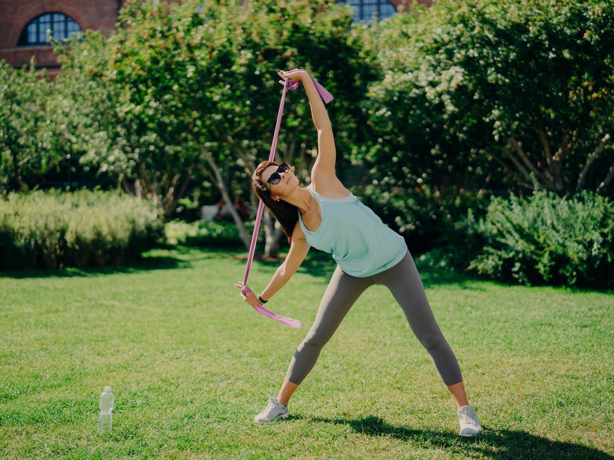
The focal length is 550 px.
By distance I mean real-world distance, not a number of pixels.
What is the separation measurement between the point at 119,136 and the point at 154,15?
4.50 metres

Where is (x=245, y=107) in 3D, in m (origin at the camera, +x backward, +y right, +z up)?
(-12.22, -1.37, 2.75)

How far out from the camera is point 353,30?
1358 cm

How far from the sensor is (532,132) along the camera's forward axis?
1195 centimetres

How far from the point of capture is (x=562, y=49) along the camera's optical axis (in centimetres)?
952

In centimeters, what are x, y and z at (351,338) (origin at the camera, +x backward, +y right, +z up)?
(-628, 51, -124)

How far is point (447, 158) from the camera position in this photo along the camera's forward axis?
1449 centimetres

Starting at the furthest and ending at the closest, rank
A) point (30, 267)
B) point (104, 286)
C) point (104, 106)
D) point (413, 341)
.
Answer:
point (104, 106) > point (30, 267) > point (104, 286) > point (413, 341)

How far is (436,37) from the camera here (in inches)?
419

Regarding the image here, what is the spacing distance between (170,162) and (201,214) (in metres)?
6.20

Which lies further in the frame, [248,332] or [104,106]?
[104,106]

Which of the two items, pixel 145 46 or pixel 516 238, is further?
pixel 145 46

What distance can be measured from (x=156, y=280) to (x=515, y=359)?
692 cm

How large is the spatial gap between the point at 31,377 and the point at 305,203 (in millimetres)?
3052

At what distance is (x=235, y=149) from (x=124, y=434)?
419 inches

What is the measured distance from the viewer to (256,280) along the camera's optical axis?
10512mm

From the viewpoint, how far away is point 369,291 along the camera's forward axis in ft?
30.1

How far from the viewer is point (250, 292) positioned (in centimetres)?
382

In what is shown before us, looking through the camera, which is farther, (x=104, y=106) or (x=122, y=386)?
(x=104, y=106)

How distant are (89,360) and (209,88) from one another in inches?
321

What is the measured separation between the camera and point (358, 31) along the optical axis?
44.1ft

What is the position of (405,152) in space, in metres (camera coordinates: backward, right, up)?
(-14.52, 2.60, 2.05)

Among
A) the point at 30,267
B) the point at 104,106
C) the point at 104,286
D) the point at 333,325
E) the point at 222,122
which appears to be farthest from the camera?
the point at 104,106
